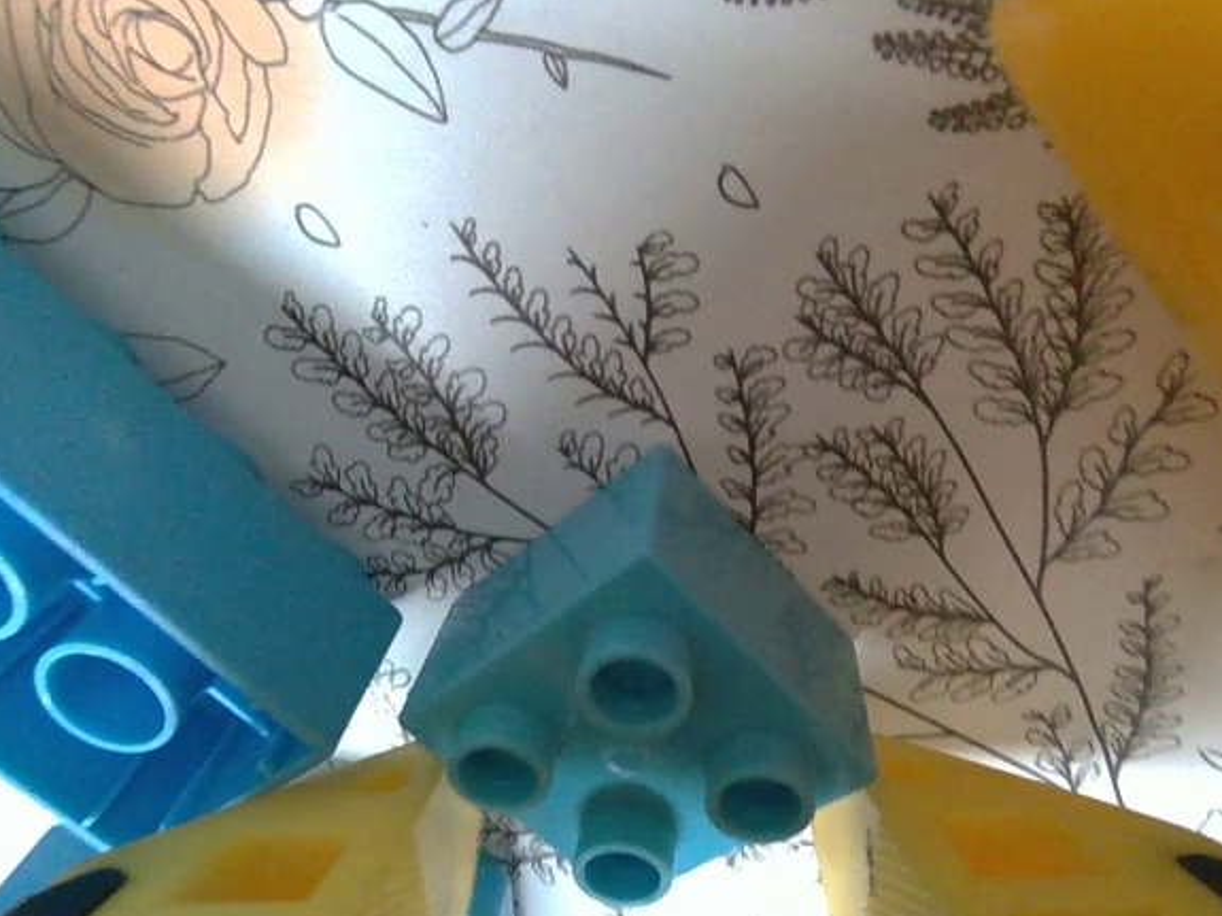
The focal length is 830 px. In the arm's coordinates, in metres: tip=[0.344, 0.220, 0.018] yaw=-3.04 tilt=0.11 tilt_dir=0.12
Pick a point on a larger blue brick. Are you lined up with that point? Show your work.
Larger blue brick: pixel (98, 604)
Spot straight below the gripper: (645, 770)
Gap right in the image: about -0.048 m
Gap up in the image: about 0.029 m
Image right, in the arm's axes = (cos(yaw), sin(yaw)) = (cos(-3.04), sin(-3.04)) = (-0.995, -0.101)
Image up, in the arm's axes = (-sin(yaw), cos(yaw)) = (0.101, -0.995)
Move = gap right * image right + gap up * image up = -0.048 * (-0.995, -0.101) + 0.029 * (0.101, -0.995) = (0.051, -0.024) m
New position = tip + move = (0.344, 0.220) + (0.051, -0.024) = (0.395, 0.196) m
Length of the move = sqrt(0.051^2 + (-0.024)^2) = 0.056 m
Lined up (within 0.02 m)? 0.056 >= 0.02, so no
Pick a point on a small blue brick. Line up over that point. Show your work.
Small blue brick: pixel (640, 721)
Spot straight below the gripper: (645, 770)
Gap right in the image: about 0.001 m
Gap up in the image: about 0.024 m
Image right, in the arm's axes = (cos(yaw), sin(yaw)) = (cos(-3.04), sin(-3.04)) = (-0.995, -0.101)
Image up, in the arm's axes = (-sin(yaw), cos(yaw)) = (0.101, -0.995)
Move = gap right * image right + gap up * image up = 0.001 * (-0.995, -0.101) + 0.024 * (0.101, -0.995) = (0.001, -0.024) m
New position = tip + move = (0.344, 0.220) + (0.001, -0.024) = (0.345, 0.196) m
Length of the move = sqrt(0.001^2 + (-0.024)^2) = 0.024 m
Lined up to begin with (within 0.02 m)? 0.024 >= 0.02, so no
